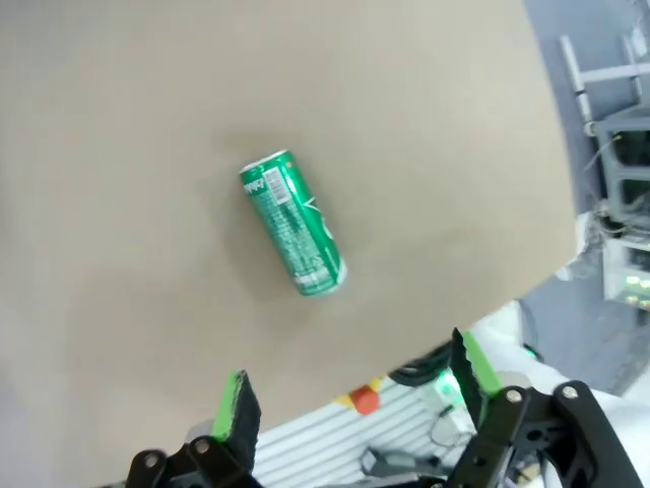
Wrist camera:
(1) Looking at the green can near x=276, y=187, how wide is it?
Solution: about 4.7 centimeters
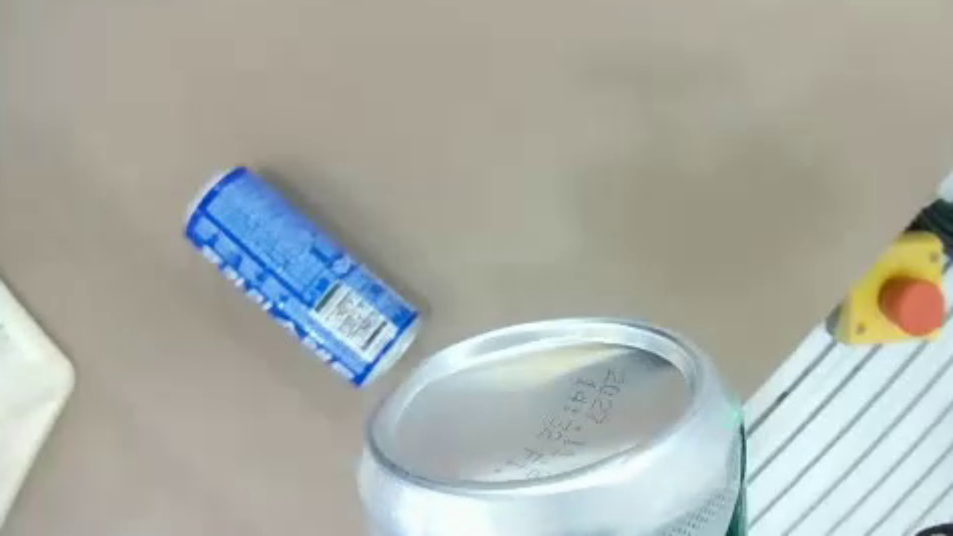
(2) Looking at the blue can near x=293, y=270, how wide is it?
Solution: about 5.2 centimeters
